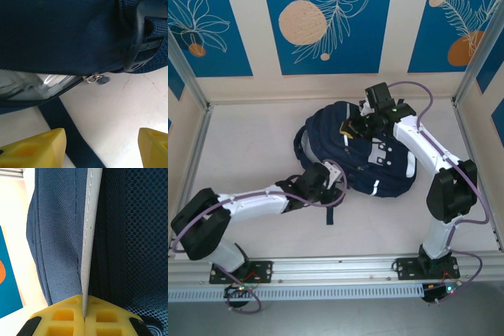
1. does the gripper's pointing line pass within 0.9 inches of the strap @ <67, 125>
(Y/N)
N
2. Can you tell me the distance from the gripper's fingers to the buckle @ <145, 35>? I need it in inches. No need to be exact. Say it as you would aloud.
three inches
